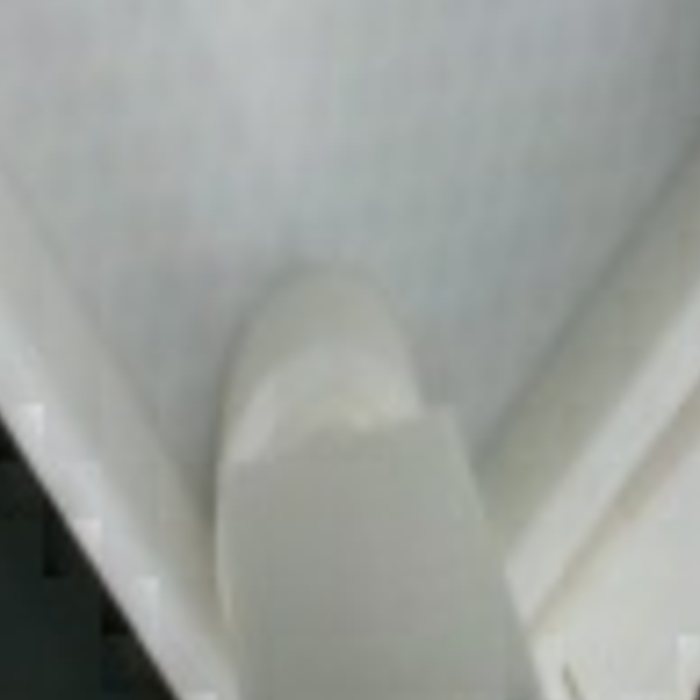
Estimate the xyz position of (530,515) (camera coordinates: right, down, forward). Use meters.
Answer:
(0.027, 0.014, 0.171)

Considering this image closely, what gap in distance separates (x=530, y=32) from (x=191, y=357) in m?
0.061

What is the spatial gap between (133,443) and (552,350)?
68 millimetres

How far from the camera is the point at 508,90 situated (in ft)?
0.596

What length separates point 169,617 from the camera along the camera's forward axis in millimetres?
164

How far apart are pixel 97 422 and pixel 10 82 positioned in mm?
33

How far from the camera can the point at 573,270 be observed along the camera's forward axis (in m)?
0.187

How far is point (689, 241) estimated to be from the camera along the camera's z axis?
0.172 meters

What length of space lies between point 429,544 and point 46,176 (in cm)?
7.5

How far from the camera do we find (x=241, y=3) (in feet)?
0.581

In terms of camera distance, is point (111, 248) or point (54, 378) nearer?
point (54, 378)

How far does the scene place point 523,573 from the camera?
0.553ft

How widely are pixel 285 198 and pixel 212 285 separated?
14 mm

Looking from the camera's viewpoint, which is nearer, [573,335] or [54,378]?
[54,378]

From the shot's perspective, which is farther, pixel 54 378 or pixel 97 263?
pixel 97 263

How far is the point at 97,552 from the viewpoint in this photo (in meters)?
0.161

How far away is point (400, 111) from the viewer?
181 millimetres

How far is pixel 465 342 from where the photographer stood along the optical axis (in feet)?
0.617

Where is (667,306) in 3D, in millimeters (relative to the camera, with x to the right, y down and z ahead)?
(48, -4, 168)

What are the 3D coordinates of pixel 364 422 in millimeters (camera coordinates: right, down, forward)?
(2, 6, 163)

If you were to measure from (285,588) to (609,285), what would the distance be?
74 mm
